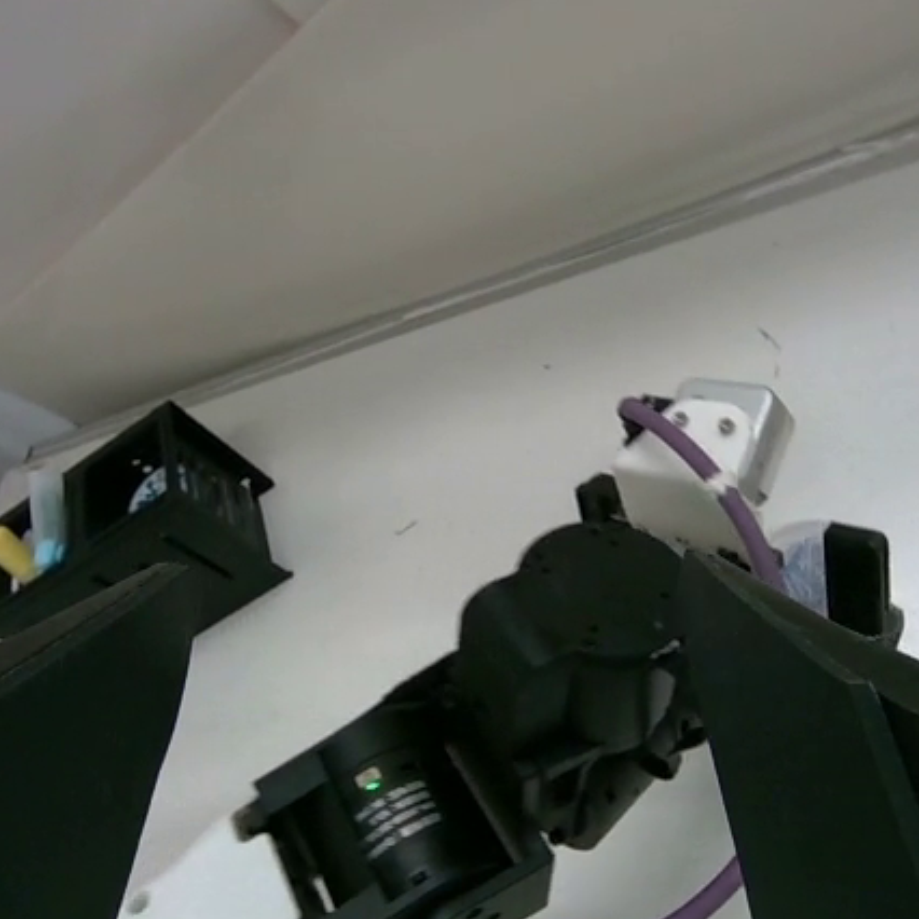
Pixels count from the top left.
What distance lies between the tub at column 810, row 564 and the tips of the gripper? It's 22.9 cm.
